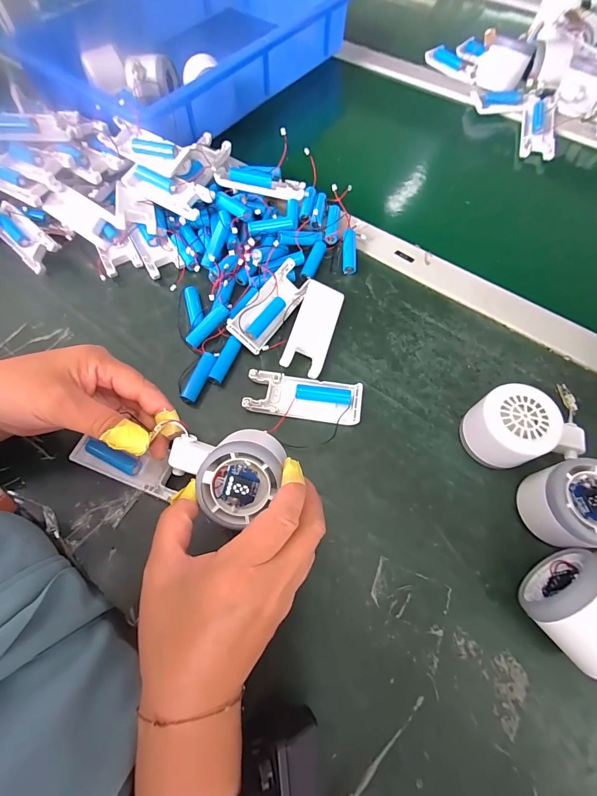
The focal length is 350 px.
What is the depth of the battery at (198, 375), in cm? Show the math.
Endpoints: (210, 353), (185, 402)
Physical span ≈ 5.3 cm
Apparent span = sqrt((210 - 185)^2 + (402 - 353)^2) = 55 px
Distance from the camera = focal length * physical span / apparent span = 350 * 5.3 / 55 = 33.7 cm
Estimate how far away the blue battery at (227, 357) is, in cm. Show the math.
Endpoints: (236, 338), (213, 382)
Physical span ≈ 4.8 cm
Apparent span = sqrt((236 - 213)^2 + (382 - 338)^2) = 50 px
Distance from the camera = focal length * physical span / apparent span = 350 * 4.8 / 50 = 33.6 cm
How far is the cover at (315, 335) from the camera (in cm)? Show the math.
Endpoints: (336, 290), (308, 377)
Physical span ≈ 9.1 cm
Apparent span = sqrt((336 - 308)^2 + (377 - 290)^2) = 91 px
Distance from the camera = focal length * physical span / apparent span = 350 * 9.1 / 91 = 35.0 cm
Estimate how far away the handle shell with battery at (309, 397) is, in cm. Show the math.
Endpoints: (242, 398), (360, 414)
Physical span ≈ 11.0 cm
Apparent span = sqrt((360 - 242)^2 + (414 - 398)^2) = 119 px
Distance from the camera = focal length * physical span / apparent span = 350 * 11.0 / 119 = 32.4 cm
